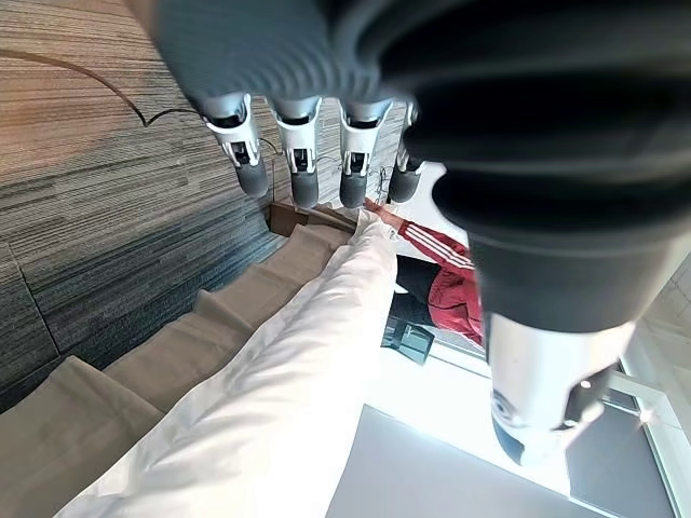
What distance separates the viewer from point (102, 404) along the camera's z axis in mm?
483

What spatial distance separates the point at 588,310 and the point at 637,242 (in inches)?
0.91

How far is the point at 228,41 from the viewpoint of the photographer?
0.216 ft

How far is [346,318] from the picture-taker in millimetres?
741

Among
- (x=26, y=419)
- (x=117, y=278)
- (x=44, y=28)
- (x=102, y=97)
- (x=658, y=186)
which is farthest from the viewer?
(x=117, y=278)

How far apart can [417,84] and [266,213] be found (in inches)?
46.66

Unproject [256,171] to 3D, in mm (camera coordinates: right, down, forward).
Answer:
(-42, -48, 150)

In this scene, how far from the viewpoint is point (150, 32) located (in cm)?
6.9

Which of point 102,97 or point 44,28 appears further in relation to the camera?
point 102,97

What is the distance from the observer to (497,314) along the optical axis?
10.1 centimetres

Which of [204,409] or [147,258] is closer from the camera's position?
[204,409]

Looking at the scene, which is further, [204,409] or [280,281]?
[280,281]

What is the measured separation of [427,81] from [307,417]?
583 mm

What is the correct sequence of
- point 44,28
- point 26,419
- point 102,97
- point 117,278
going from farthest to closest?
1. point 117,278
2. point 102,97
3. point 44,28
4. point 26,419

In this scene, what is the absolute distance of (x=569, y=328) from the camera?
0.09 m

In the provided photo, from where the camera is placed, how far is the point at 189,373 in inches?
22.08

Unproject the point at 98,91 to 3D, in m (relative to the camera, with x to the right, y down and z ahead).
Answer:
(-0.468, -0.347, 0.623)

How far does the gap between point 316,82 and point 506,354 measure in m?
0.10

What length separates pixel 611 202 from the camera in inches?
2.47

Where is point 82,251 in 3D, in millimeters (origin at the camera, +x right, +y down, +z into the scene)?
(-548, -53, 688)

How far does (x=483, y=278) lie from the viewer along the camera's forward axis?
0.315 feet

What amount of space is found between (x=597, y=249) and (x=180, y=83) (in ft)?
0.33

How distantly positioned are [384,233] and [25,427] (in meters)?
0.88
